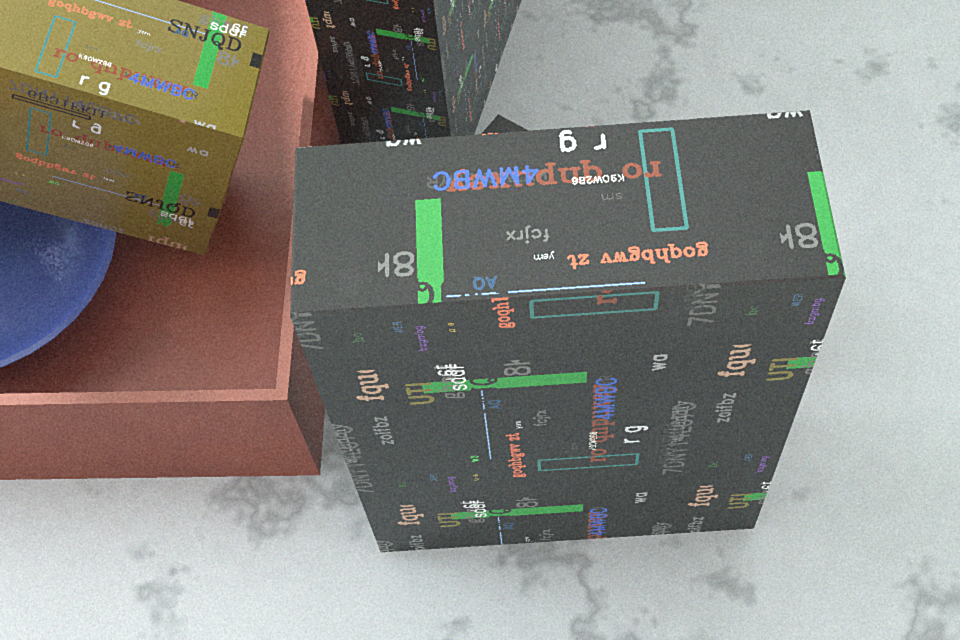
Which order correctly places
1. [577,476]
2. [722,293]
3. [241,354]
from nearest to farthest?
[722,293] < [577,476] < [241,354]

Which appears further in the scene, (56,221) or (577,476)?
(56,221)

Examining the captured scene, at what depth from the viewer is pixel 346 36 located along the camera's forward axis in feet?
1.798

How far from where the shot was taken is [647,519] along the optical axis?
515 millimetres

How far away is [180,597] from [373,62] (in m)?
0.240

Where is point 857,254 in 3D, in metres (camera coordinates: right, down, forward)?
(0.173, -0.030, 0.591)

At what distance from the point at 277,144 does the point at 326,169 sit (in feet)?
0.867

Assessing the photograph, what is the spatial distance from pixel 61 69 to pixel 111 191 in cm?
6.9

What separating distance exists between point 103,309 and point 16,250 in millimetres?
55

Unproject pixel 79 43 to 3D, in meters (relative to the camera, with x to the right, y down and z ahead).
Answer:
(-0.158, -0.109, 0.510)

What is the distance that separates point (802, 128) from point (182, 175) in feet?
0.894

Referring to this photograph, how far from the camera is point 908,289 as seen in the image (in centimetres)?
58.1

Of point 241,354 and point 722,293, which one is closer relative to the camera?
point 722,293

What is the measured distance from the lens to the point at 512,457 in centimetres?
45.4

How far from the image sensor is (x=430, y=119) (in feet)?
1.913

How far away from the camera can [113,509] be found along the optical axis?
55.2 cm

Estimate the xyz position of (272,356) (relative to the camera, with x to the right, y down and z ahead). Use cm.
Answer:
(-9.3, 1.6, 58.0)

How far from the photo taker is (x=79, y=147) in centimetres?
53.1

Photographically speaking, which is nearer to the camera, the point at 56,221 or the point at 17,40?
the point at 17,40

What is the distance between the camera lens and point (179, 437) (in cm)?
52.0

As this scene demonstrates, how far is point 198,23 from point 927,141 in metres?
0.343

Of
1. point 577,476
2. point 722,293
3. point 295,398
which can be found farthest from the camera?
point 295,398

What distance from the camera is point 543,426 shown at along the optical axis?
43.2 centimetres
